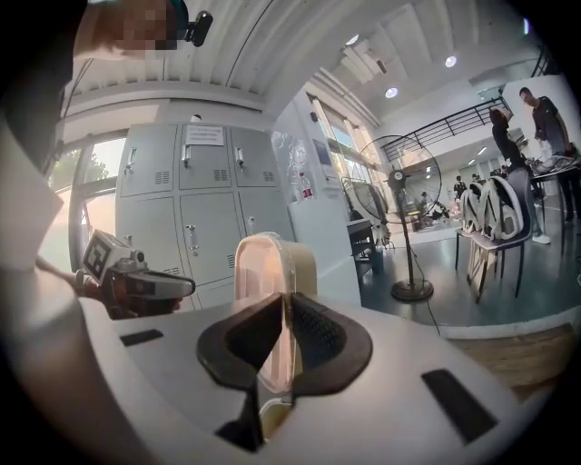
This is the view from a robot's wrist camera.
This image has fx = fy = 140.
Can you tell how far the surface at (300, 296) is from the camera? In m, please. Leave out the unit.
0.097
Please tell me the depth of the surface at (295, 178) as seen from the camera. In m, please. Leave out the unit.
0.993
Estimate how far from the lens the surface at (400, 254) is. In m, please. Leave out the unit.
2.021
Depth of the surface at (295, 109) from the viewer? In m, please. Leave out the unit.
1.875
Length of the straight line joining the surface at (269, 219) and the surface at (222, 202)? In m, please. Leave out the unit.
0.268
